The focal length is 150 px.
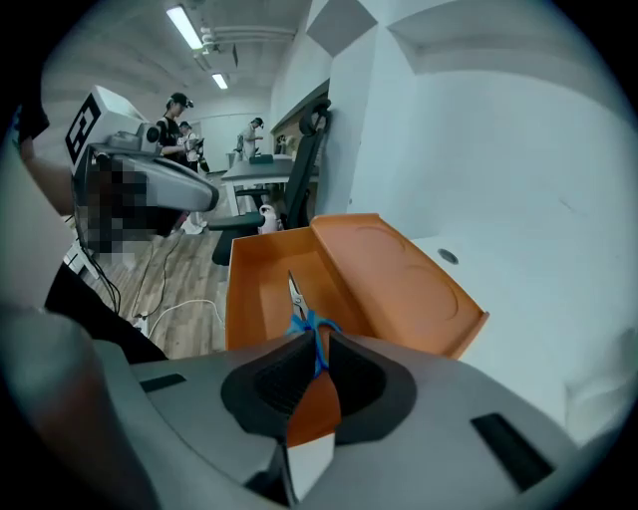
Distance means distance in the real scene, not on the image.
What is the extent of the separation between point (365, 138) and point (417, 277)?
59.8 centimetres

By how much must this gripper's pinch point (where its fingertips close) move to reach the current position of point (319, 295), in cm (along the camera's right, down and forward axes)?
(0.7, 1.5, 14.4)

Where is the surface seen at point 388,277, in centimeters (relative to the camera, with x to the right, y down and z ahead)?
(9.6, 3.1, 19.9)

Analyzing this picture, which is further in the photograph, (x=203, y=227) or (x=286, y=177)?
(x=203, y=227)

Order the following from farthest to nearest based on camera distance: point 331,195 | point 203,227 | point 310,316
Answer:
1. point 203,227
2. point 331,195
3. point 310,316

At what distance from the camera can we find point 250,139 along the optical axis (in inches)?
119.68

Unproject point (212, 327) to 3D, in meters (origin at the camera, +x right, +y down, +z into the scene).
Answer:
(-0.808, 0.544, 0.936)

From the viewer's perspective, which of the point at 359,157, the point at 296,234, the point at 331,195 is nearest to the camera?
the point at 296,234

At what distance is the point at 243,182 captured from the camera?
1.09 m

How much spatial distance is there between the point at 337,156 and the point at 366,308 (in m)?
0.80

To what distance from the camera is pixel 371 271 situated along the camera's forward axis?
20.6 centimetres

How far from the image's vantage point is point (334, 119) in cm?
65.9

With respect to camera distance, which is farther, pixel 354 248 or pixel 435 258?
pixel 435 258

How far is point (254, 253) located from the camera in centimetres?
28.3

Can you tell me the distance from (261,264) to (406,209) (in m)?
0.67

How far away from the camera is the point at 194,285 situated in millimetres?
1195

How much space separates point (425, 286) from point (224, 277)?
1.58 m

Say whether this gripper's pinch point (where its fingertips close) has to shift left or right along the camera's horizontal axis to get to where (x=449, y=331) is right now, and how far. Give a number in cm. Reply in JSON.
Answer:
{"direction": "right", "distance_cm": 16.1}

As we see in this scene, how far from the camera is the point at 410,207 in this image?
2.032 ft

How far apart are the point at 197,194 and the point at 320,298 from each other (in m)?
0.22

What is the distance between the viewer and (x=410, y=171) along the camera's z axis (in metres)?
0.57

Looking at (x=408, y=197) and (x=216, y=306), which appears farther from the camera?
(x=216, y=306)

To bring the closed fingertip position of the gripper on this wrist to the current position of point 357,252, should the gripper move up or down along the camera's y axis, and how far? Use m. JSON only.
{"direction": "up", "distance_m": 0.058}

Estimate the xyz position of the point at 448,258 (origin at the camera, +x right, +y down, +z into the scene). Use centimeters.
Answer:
(39.6, 1.0, 38.3)

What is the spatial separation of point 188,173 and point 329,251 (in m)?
0.20

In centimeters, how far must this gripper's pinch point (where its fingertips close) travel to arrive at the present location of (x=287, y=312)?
12.8

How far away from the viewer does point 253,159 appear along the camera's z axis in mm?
1603
